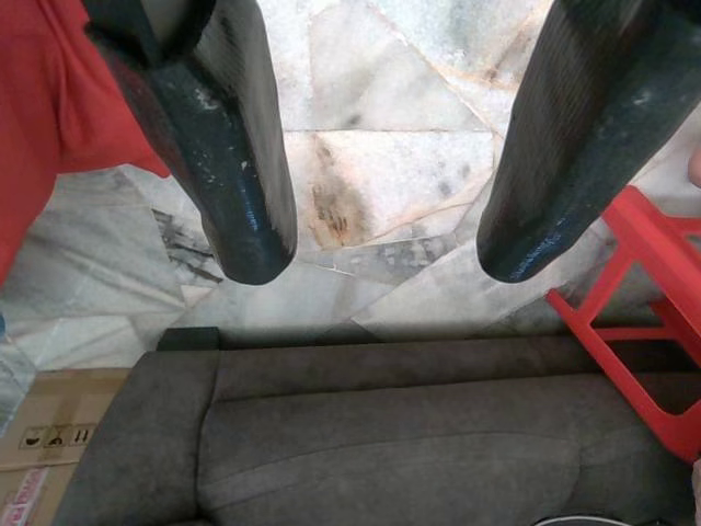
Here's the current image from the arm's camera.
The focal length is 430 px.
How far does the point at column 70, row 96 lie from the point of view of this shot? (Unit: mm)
Roughly 564 mm.
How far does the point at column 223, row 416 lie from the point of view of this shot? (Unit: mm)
Roughly 824 mm.
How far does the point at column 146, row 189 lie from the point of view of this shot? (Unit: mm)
Roughly 783 mm.
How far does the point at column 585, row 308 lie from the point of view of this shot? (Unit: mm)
Roughly 922 mm.
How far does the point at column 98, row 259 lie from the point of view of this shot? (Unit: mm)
Roughly 877 mm.
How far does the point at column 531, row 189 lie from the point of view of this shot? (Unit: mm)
Roughly 74 mm.
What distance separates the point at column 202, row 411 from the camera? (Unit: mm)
About 850 mm.
